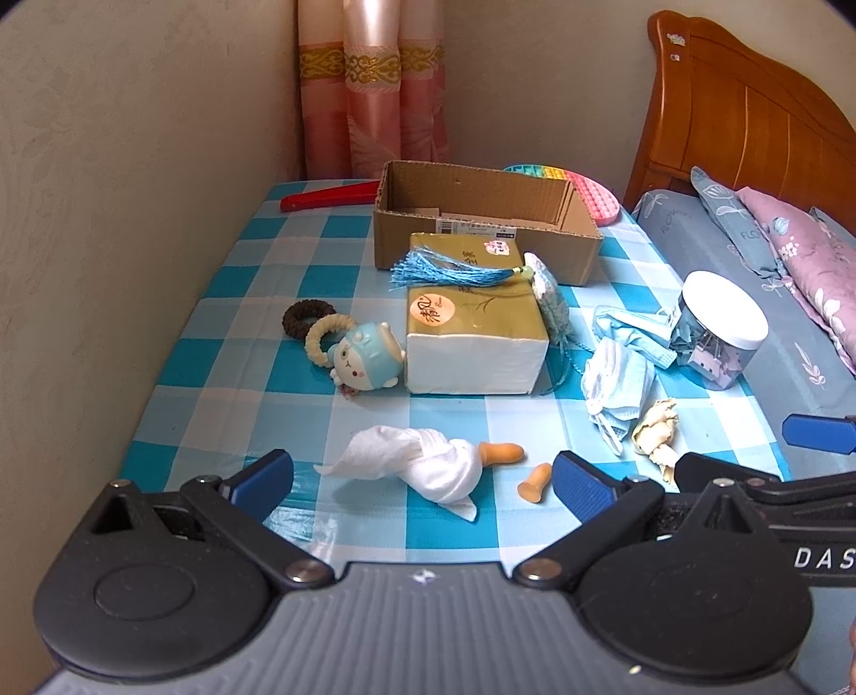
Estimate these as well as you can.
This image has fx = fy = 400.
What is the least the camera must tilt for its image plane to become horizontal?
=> about 45 degrees
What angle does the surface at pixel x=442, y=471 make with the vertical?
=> about 57 degrees
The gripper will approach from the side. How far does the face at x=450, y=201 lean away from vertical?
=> about 3 degrees
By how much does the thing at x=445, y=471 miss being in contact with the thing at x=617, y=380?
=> about 4 inches
